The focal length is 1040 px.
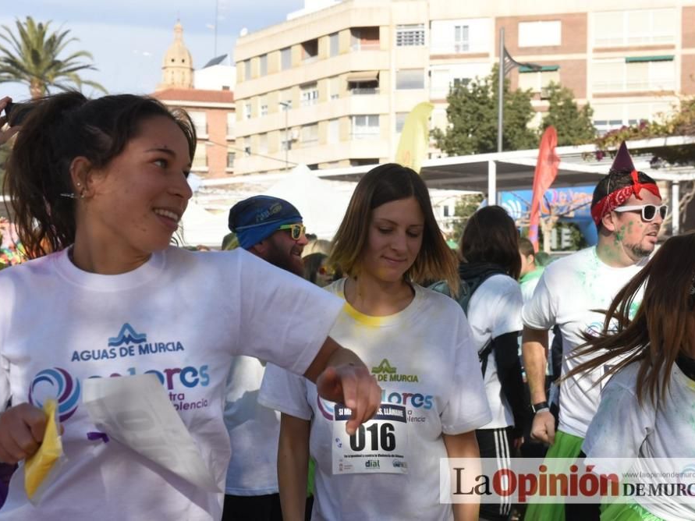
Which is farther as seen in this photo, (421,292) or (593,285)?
(593,285)

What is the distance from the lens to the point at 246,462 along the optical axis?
472 centimetres

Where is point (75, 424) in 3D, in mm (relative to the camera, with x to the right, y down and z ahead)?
(-587, 354, 2241)

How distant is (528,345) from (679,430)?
254 centimetres

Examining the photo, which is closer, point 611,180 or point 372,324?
point 372,324

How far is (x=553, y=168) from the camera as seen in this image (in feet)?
49.2

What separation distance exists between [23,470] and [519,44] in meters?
69.8

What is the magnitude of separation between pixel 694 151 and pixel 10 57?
36.5 metres

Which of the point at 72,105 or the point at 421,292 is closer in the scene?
the point at 72,105

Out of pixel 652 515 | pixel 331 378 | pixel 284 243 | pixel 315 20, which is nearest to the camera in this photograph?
pixel 331 378

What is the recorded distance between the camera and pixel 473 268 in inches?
258

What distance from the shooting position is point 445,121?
68.0 m

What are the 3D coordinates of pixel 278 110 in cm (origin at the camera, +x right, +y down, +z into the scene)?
(-515, -1127, 7812)

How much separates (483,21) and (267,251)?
219ft

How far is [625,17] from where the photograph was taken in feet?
222

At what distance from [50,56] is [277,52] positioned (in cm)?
3097

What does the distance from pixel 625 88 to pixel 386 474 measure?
68095 millimetres

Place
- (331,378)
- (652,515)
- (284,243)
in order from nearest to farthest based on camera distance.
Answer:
(331,378) → (652,515) → (284,243)

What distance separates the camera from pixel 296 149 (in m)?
75.6

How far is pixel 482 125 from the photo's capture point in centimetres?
5192

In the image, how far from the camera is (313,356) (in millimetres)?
2435

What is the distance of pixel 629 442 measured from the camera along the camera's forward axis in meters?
3.46

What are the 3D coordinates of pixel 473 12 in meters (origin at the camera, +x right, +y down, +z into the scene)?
(8.40, -16.61, 69.58)
